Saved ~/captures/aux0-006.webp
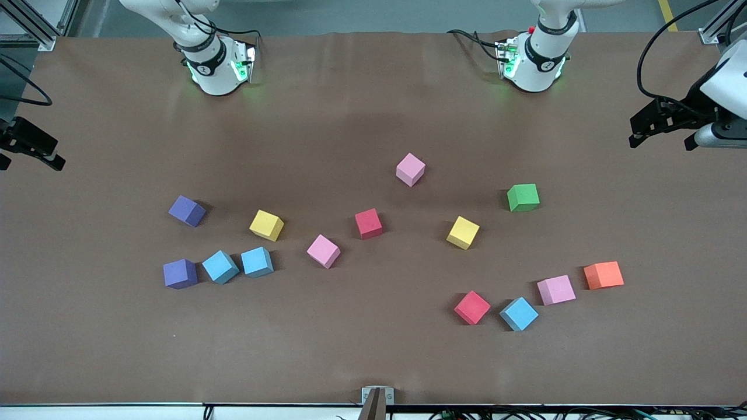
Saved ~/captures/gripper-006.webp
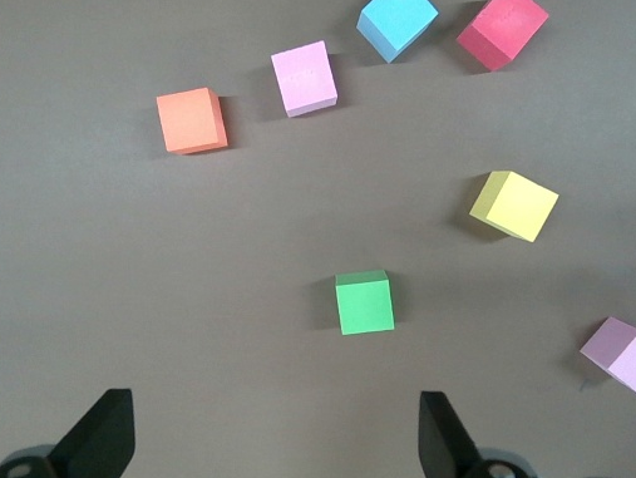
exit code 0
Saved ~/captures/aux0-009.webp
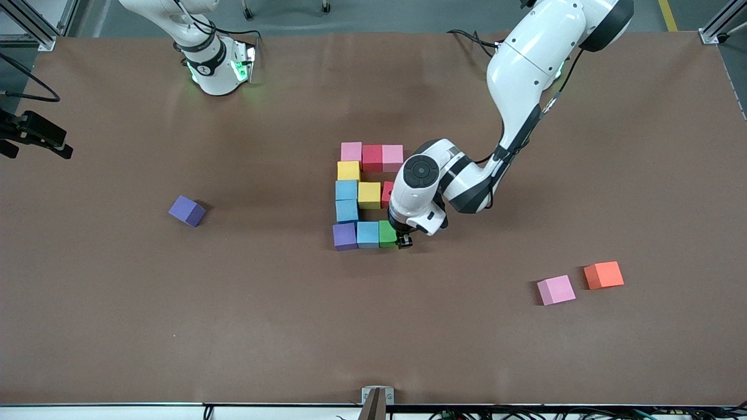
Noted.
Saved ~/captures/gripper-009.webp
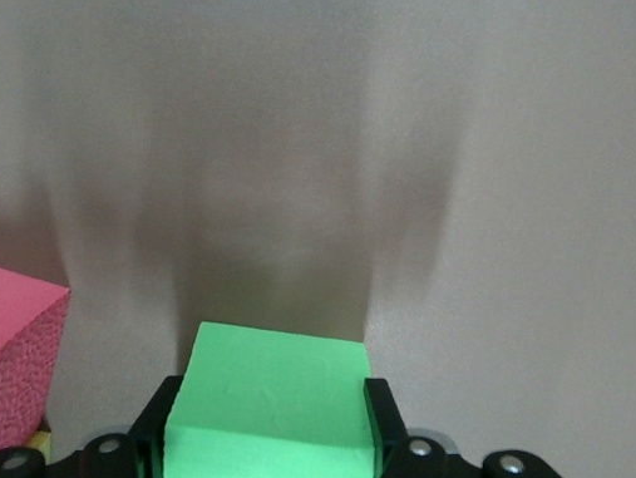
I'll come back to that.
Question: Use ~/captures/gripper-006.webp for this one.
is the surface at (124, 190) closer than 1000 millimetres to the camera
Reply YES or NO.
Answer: YES

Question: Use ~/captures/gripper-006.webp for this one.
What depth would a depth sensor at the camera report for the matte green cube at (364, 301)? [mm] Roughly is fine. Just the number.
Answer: 568

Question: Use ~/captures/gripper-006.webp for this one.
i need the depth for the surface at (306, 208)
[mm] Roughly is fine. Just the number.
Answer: 614

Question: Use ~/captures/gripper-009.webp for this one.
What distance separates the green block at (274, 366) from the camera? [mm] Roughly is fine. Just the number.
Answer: 156

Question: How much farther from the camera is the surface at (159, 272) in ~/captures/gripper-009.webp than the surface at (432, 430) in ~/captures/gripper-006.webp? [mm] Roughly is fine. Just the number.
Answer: 36

